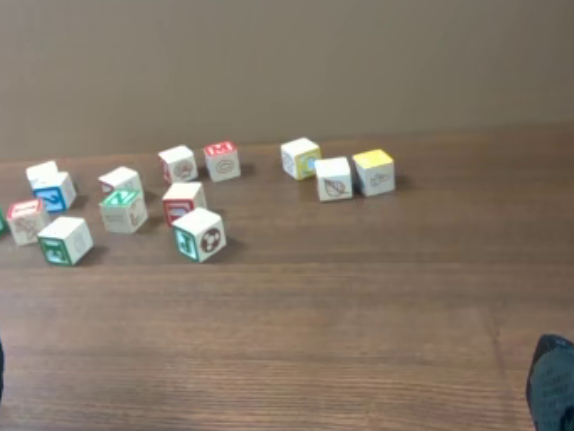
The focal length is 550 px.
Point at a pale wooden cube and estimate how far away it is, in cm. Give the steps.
Position in the image: (197, 228)
Endpoints: (176, 246), (222, 224)
Span in pixels = √((222 − 176)² + (246 − 224)²) = 51 px
Real span ≈ 4.3 cm
Depth = focal length × real span ÷ span in pixels = 550 × 4.3 ÷ 51 = 46.4 cm
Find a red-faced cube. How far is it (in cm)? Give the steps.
Position in the image: (182, 197)
Endpoints: (164, 209), (203, 188)
Span in pixels = √((203 − 164)² + (209 − 188)²) = 44 px
Real span ≈ 3.9 cm
Depth = focal length × real span ÷ span in pixels = 550 × 3.9 ÷ 44 = 48.8 cm
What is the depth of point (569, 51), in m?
0.56
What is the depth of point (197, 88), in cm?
63.2
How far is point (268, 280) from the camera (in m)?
0.41
